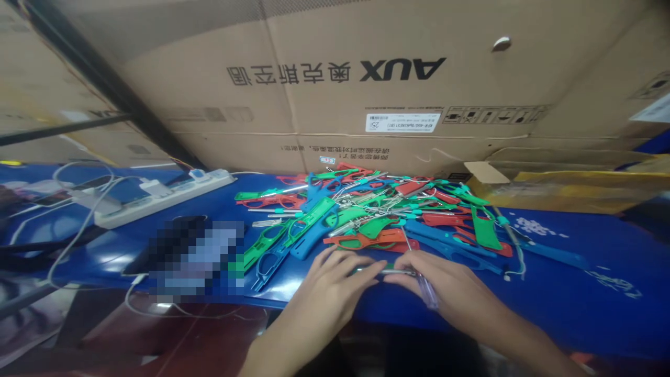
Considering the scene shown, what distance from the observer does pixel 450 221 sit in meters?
0.35

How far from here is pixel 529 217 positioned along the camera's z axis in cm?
38.0

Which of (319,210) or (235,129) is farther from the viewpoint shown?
(235,129)

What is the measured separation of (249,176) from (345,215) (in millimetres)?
400

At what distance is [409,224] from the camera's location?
0.34 metres

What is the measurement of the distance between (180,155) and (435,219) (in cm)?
77.8

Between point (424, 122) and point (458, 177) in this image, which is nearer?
point (424, 122)

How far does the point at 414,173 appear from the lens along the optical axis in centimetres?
47.7

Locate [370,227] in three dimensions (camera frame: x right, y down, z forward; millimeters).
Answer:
(58, 100, 323)

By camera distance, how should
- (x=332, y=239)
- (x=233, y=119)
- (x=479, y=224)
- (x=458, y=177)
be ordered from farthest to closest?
1. (x=458, y=177)
2. (x=233, y=119)
3. (x=479, y=224)
4. (x=332, y=239)

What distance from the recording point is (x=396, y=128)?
0.37 metres

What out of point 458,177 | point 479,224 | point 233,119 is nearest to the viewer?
point 479,224

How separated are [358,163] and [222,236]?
0.39 meters

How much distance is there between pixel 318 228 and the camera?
331mm

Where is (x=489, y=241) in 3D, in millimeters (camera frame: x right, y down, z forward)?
(273, 128, 308)

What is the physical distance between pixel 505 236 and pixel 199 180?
0.74 m

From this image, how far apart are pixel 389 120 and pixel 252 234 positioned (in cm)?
43.6

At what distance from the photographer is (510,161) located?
1.313 feet

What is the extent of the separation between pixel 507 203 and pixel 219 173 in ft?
2.49

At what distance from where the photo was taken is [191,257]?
0.32m

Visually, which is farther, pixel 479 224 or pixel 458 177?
pixel 458 177

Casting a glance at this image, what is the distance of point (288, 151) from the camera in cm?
46.4

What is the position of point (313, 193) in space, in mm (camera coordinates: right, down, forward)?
(-65, 17, 402)
